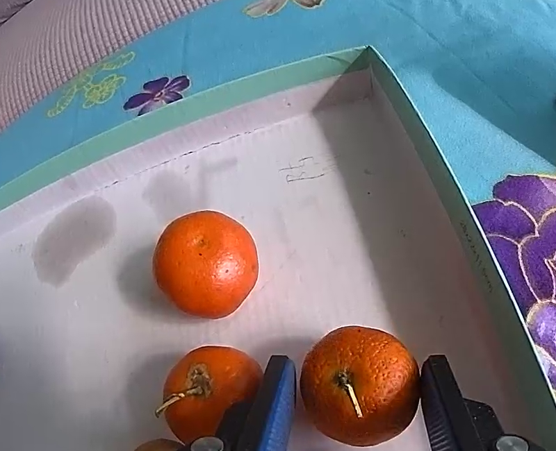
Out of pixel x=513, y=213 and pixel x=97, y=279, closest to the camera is pixel x=513, y=213.
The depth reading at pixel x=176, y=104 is 19.7 cm.
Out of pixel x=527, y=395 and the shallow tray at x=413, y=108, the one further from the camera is the shallow tray at x=413, y=108.
